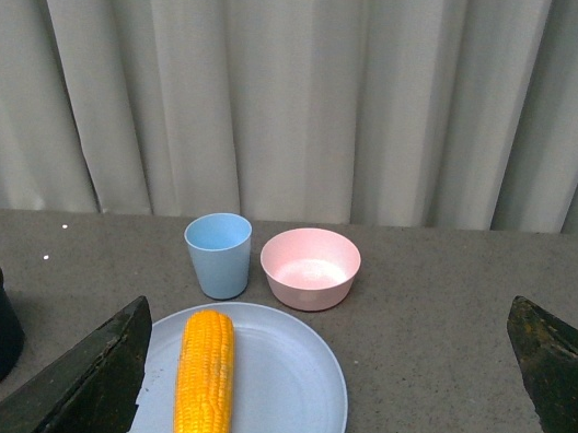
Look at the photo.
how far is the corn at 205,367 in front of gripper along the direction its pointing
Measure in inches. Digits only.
7.3
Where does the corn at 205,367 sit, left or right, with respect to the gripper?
left
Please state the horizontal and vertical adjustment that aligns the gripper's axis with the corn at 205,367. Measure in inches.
left: 3.1, down: 9.5
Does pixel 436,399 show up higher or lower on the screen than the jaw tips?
lower
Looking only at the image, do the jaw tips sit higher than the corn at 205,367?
yes
